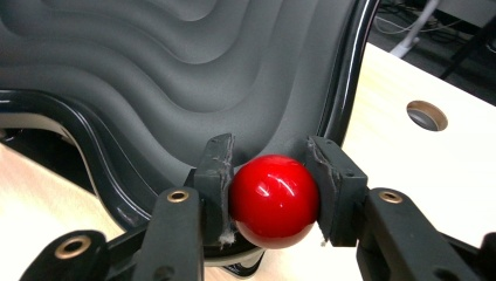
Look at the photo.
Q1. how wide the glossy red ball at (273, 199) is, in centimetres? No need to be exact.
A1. about 3 cm

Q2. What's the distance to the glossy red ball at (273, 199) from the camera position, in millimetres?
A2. about 82 mm

